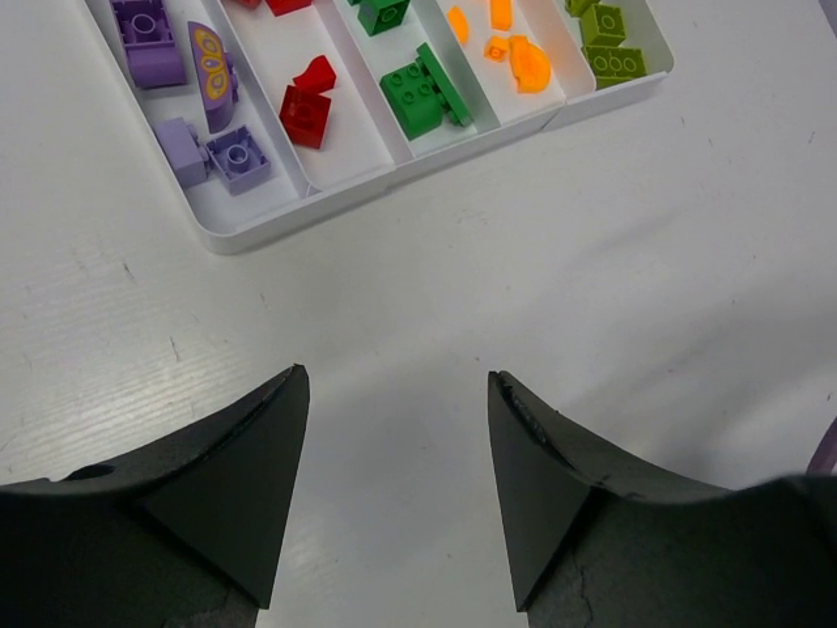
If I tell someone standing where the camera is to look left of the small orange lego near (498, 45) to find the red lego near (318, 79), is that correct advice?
yes
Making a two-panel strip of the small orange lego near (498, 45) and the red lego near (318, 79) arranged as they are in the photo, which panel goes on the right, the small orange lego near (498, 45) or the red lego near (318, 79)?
the small orange lego
